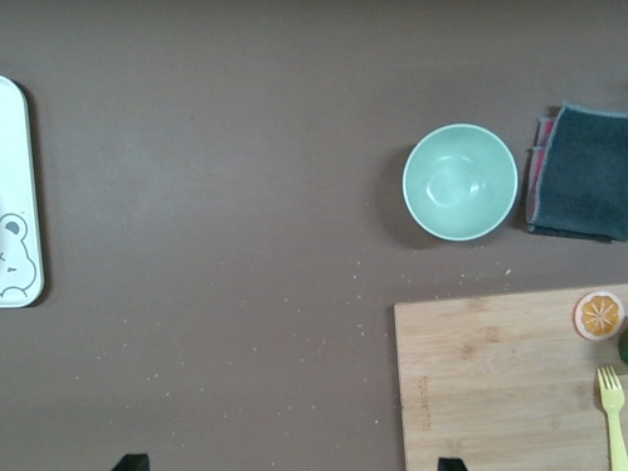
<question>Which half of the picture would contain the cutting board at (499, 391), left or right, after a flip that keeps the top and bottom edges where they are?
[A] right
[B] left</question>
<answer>B</answer>
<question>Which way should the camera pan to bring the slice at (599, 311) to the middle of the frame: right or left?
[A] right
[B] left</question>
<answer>A</answer>
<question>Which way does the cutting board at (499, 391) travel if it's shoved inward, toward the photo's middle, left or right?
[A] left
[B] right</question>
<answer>A</answer>
